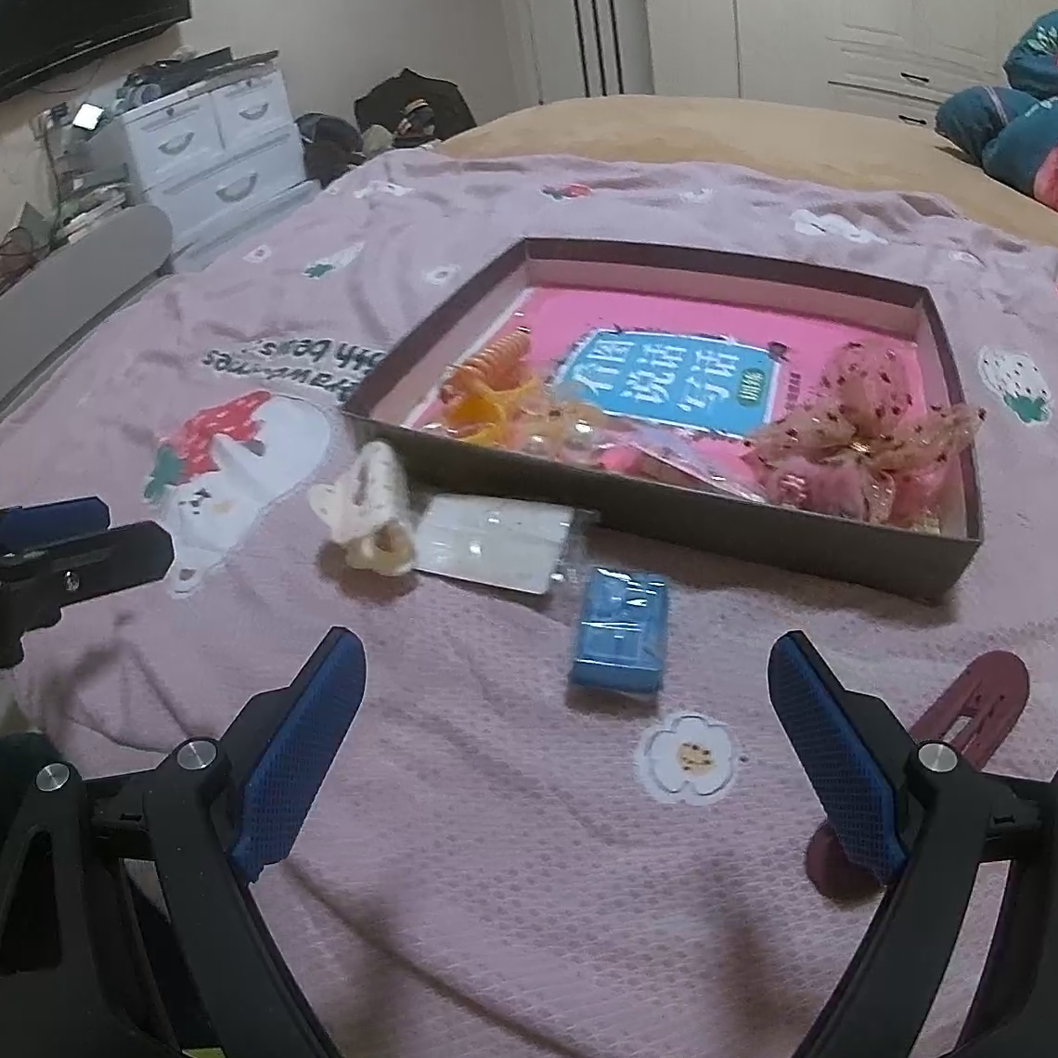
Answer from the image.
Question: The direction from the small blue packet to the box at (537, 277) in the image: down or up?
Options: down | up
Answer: up

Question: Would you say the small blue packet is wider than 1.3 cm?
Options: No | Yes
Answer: Yes

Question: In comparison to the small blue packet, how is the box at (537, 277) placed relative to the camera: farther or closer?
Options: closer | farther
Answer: farther

